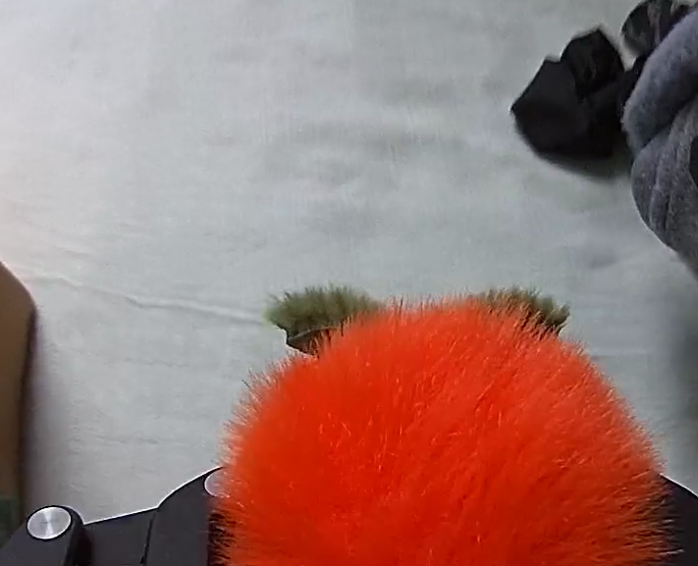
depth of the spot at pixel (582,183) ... 198 mm.
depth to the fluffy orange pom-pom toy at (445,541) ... 51 mm.
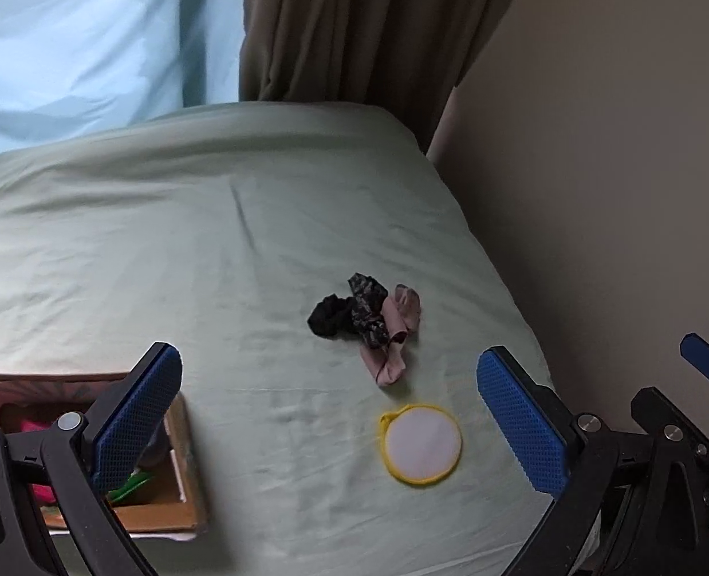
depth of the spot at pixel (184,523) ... 246 mm.
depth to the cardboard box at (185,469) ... 298 mm.
